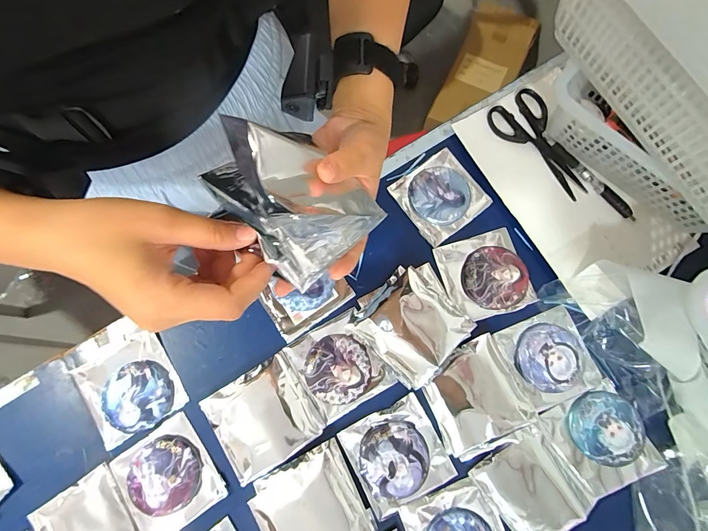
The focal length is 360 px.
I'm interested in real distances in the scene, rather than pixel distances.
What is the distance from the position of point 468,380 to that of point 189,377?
0.996 ft

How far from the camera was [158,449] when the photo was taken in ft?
1.24

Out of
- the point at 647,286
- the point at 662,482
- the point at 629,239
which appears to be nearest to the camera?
the point at 647,286

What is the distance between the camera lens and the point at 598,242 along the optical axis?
0.43m

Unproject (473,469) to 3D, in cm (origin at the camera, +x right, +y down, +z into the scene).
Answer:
(12.7, 21.7, 38.1)

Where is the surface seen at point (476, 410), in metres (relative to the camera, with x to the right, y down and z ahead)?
(0.125, 0.148, 0.363)

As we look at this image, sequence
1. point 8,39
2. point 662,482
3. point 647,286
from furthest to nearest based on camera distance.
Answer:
point 662,482 → point 647,286 → point 8,39

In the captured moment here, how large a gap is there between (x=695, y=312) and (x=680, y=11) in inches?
9.62

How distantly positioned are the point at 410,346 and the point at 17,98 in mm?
372

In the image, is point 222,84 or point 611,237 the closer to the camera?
point 222,84

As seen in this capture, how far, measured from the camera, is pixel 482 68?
45.20 inches

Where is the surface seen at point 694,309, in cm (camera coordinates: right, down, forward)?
(30.6, 4.0, 32.2)

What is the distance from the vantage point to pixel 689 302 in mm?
325

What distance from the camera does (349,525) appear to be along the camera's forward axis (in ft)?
1.14

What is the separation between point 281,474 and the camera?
1.213 ft

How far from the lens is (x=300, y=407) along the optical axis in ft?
1.24

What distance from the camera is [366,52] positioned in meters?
0.29

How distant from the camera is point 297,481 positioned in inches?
14.35

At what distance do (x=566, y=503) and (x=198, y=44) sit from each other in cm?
54.9

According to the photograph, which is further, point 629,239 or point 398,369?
point 629,239

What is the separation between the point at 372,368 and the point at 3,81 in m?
0.38

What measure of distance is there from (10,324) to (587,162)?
60.66 inches
